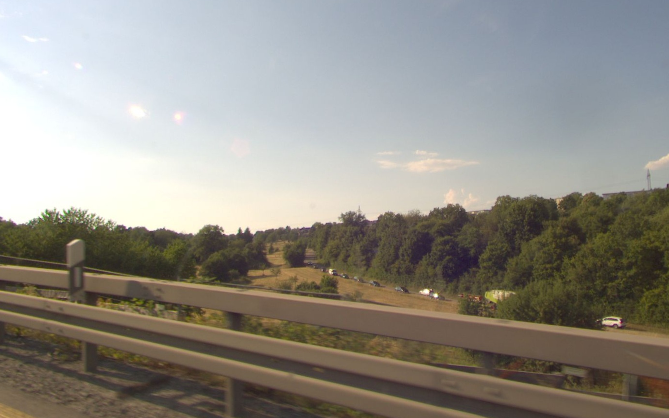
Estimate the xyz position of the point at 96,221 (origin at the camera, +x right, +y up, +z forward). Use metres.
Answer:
(-28.83, -1.49, 59.77)

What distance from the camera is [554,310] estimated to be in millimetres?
39961

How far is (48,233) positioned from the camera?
177ft

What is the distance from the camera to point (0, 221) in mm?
50390

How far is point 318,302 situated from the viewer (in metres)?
67.3

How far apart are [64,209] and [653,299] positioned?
288ft

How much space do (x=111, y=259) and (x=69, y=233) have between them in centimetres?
572

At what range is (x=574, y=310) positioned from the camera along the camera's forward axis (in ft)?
128

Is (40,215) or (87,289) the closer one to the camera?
(87,289)

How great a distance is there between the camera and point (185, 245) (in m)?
58.6

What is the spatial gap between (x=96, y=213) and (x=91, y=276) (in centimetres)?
6145

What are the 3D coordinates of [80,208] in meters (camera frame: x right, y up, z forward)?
(-30.06, 0.14, 58.55)

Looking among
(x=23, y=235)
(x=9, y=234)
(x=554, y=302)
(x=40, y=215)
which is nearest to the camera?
(x=554, y=302)

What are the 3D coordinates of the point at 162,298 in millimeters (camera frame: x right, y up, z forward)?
(-19042, -9502, 54176)

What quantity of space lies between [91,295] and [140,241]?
62.8 meters

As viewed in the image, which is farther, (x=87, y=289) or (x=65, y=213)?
(x=65, y=213)

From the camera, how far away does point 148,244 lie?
6470 cm

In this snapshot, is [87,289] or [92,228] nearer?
[87,289]

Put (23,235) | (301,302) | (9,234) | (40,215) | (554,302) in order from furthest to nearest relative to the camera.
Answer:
(301,302) → (40,215) → (23,235) → (9,234) → (554,302)

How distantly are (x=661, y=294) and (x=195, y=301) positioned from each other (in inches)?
2901

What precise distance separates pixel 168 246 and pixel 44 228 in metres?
12.8

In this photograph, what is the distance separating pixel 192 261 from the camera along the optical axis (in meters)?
58.2

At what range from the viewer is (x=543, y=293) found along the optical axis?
133 feet
